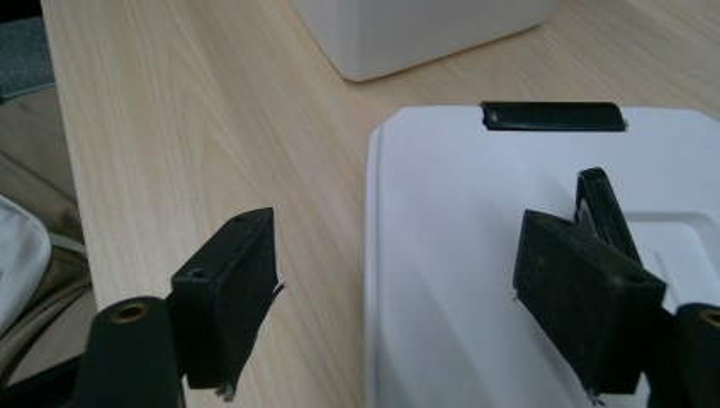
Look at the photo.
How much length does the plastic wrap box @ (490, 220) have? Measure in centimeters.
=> Not in the image.
